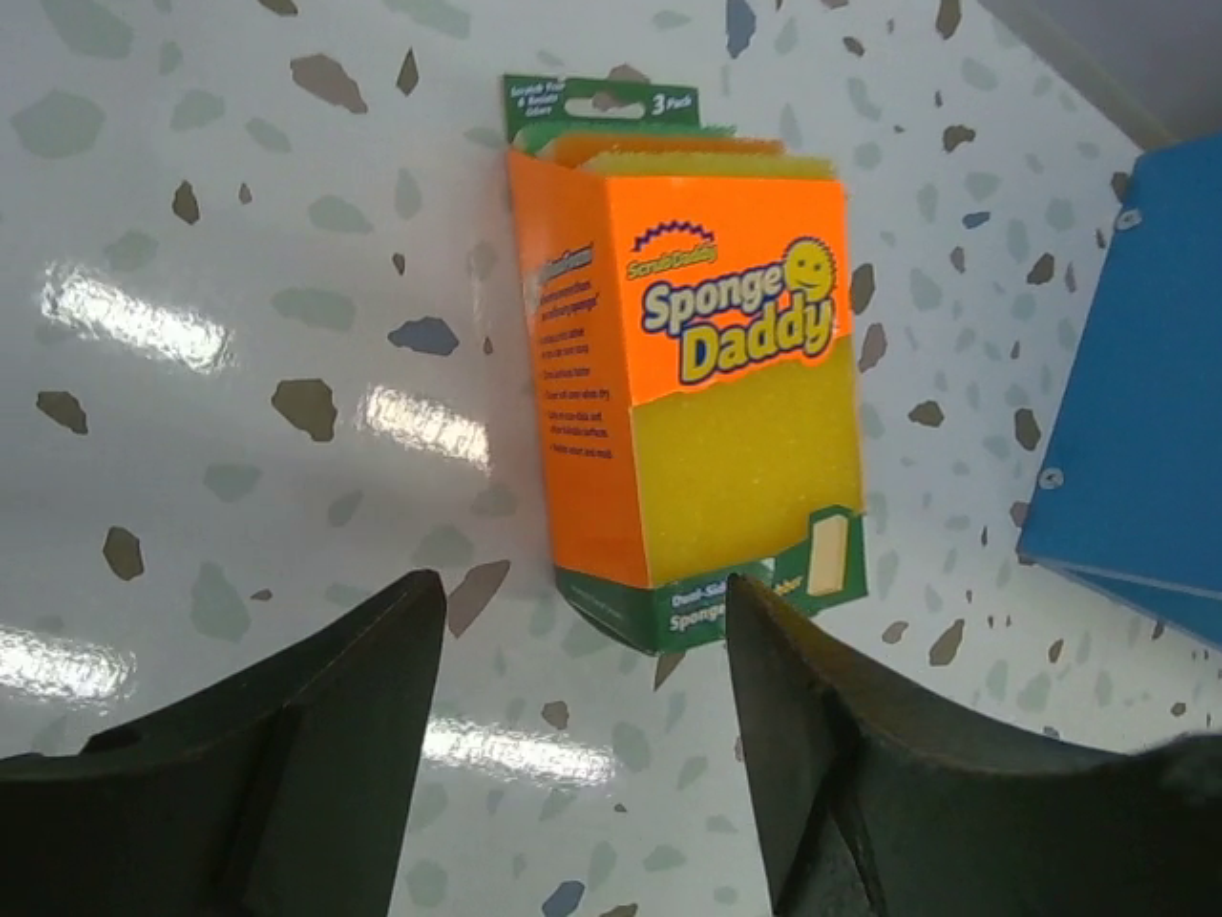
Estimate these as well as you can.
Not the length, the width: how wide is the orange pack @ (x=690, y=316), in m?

roughly 0.088 m

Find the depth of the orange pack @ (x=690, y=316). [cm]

roughly 17.7 cm

